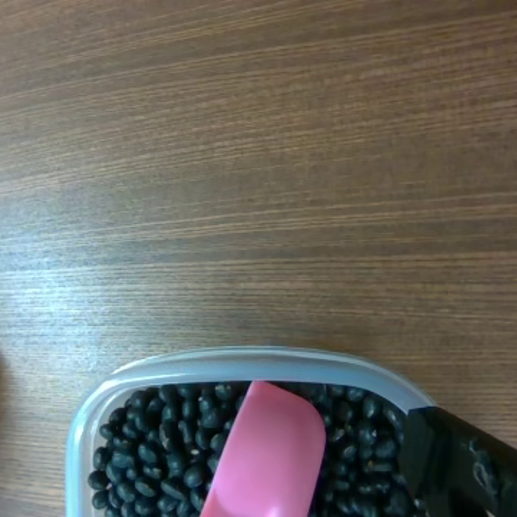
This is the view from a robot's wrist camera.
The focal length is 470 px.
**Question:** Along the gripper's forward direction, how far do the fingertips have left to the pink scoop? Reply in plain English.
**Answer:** I'd say 4.7 centimeters.

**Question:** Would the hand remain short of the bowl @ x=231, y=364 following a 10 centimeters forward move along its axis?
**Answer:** No

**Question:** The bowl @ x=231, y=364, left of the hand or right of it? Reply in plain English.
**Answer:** Should be right.

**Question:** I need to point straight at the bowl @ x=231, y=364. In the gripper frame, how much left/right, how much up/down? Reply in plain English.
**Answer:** The gripper should go 1.6 centimeters right and 4.6 centimeters down.

